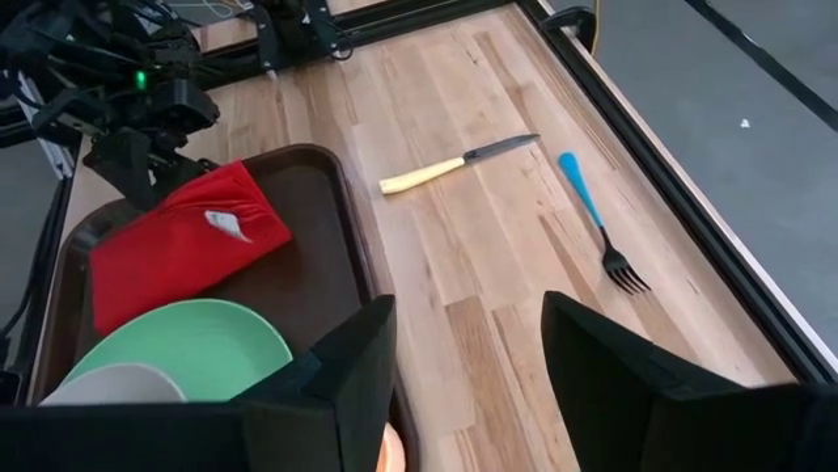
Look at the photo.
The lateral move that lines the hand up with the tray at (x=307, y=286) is 0.144 metres to the left.
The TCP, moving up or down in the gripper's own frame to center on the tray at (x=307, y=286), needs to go 0.160 metres down.
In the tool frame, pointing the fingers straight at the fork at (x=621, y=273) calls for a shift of 0.187 metres to the right and 0.132 metres down.
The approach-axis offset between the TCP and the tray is 0.327 metres.
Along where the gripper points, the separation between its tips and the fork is 0.301 metres.
